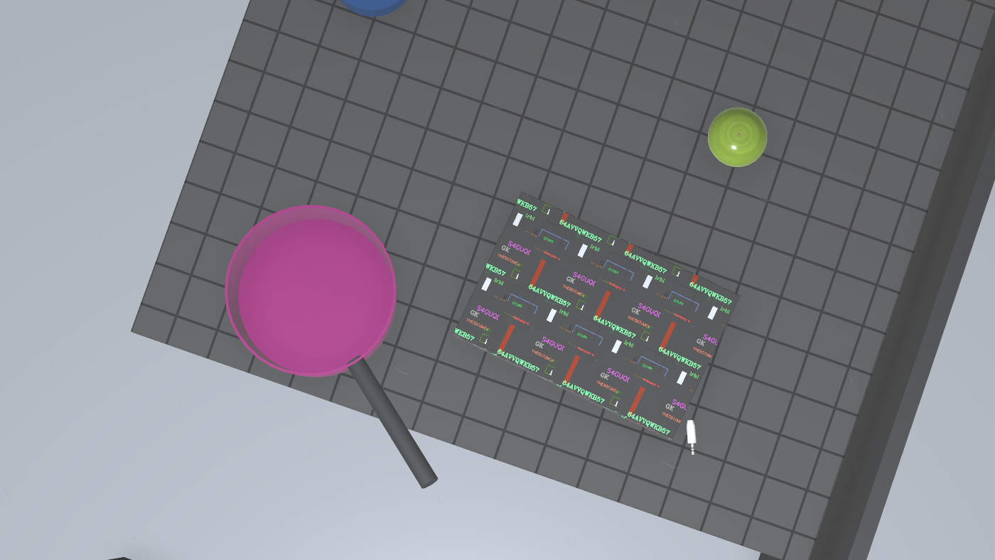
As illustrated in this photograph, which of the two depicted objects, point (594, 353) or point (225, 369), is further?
point (225, 369)

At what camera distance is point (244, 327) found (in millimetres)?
3398

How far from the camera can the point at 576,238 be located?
11.048 ft

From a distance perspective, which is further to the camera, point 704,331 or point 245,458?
point 245,458

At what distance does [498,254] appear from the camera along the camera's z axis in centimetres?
336.6

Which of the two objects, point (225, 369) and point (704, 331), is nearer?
point (704, 331)

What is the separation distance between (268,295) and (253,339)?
0.181 feet

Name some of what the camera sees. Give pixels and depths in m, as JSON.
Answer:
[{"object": "pot", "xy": [319, 305], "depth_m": 3.409}]

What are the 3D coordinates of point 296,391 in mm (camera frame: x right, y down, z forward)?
(-301, 166, 4224)

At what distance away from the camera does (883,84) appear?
3.434 m

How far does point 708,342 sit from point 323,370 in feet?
1.523

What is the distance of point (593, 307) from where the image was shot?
3361mm

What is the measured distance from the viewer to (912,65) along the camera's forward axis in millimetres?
3436

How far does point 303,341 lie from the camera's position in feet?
11.174

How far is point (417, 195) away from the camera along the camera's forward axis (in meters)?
3.423

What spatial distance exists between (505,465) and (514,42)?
0.963 meters

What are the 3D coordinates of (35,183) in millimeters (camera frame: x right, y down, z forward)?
(-693, -145, 4247)

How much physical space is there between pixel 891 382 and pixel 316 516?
1.143 metres
